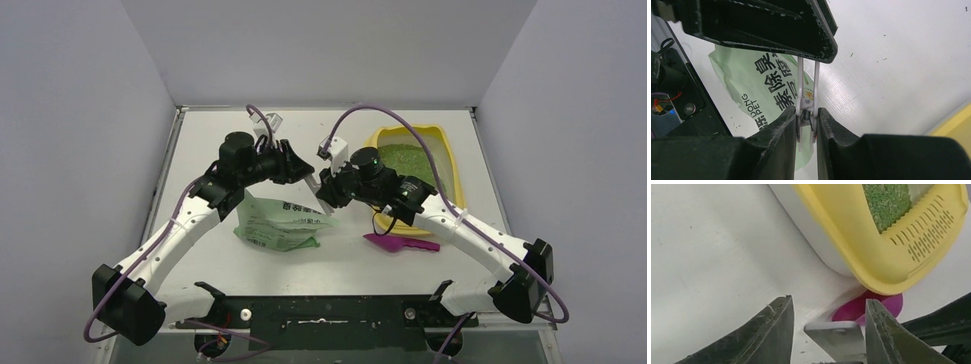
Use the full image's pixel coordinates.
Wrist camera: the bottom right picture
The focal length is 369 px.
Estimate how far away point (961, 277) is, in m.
0.662
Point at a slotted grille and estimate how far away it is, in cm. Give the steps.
Location: (927, 229)
Opposite edges: (916, 219), (939, 244)
Apparent size = √((939 − 916)² + (244 − 219)²) = 34 px
Actual size ≈ 4.5 cm
Distance from the camera = focal length × actual size / apparent size = 369 × 4.5 / 34 = 48.8 cm
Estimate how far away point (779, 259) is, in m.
0.444
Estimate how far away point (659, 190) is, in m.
0.377
